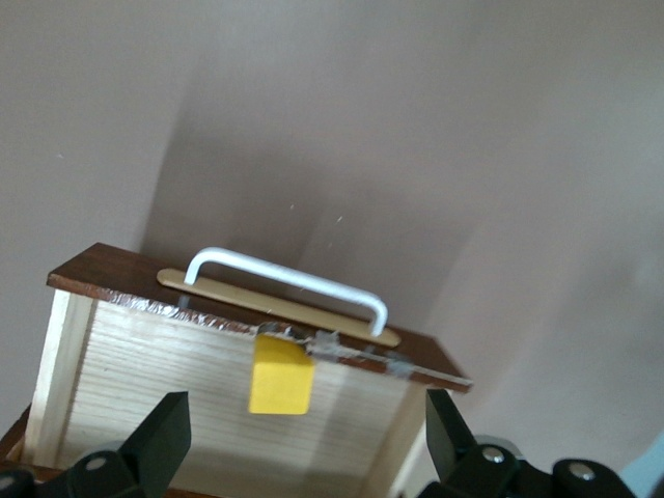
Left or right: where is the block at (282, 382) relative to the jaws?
left
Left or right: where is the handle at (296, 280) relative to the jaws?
left
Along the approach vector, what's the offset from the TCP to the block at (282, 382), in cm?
15.4
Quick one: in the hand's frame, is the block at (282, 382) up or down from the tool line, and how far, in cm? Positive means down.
6.5
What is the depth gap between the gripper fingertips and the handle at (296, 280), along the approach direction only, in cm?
15.8
